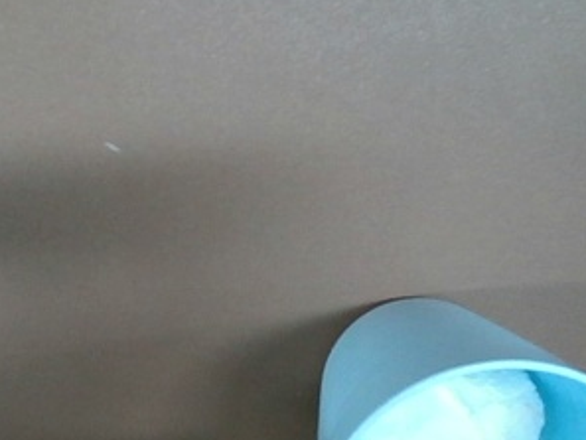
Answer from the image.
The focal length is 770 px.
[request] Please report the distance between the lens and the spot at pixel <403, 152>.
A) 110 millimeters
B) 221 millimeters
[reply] B
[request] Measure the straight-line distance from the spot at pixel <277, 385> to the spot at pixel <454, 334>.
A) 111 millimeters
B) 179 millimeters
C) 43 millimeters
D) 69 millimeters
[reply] D
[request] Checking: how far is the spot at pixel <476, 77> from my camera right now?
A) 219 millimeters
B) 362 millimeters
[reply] A
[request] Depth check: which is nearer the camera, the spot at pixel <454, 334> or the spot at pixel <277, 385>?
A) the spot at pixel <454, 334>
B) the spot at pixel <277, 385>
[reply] A
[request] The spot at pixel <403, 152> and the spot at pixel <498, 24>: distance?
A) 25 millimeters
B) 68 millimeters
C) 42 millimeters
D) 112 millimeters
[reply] C
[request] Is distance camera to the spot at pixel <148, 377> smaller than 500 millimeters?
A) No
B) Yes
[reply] B
